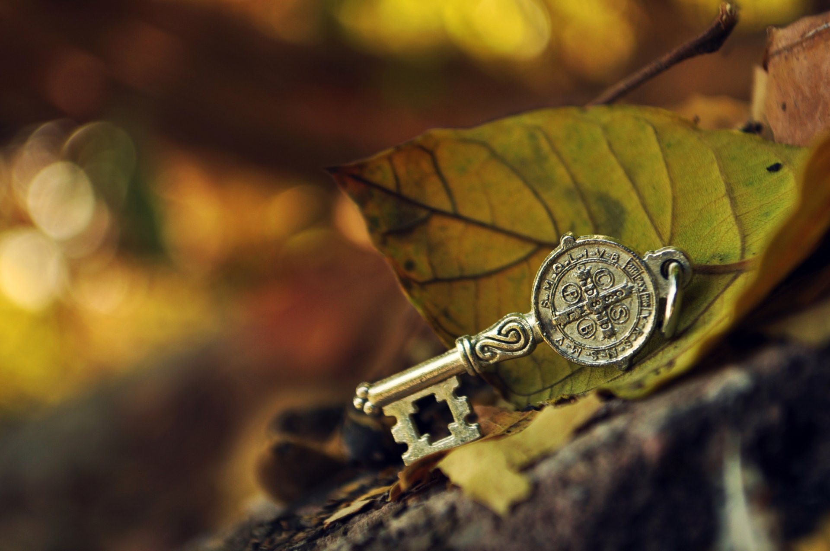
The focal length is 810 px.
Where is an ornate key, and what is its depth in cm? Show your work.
Position in the image: (563, 315)
Edge pixels: (367, 412), (685, 258)
Span in the image = √((685 - 367)² + (412 - 258)²) = 353 px
Physical span ≈ 4.2 cm
Distance = focal length × physical span / span in the image = 810 × 4.2 / 353 = 9.6 cm
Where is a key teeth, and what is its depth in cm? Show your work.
Position in the image: (422, 441)
Edge pixels: (392, 434), (471, 410)
Span in the image = √((471 - 392)² + (434 - 410)²) = 83 px
Physical span ≈ 1.0 cm
Distance = focal length × physical span / span in the image = 810 × 1.0 / 83 = 9.8 cm
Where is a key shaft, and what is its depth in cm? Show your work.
Position in the image: (454, 362)
Edge pixels: (354, 405), (537, 327)
Span in the image = √((537 - 354)² + (405 - 327)²) = 199 px
Physical span ≈ 2.4 cm
Distance = focal length × physical span / span in the image = 810 × 2.4 / 199 = 9.8 cm
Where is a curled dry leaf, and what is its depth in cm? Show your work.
Position in the image: (582, 186)
Edge pixels: (369, 226), (824, 222)
Span in the image = √((824 - 369)² + (226 - 222)²) = 455 px
Physical span ≈ 5.8 cm
Distance = focal length × physical span / span in the image = 810 × 5.8 / 455 = 10.3 cm
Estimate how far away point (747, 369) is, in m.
0.077
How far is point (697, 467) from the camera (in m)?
0.075
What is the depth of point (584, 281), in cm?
9.6
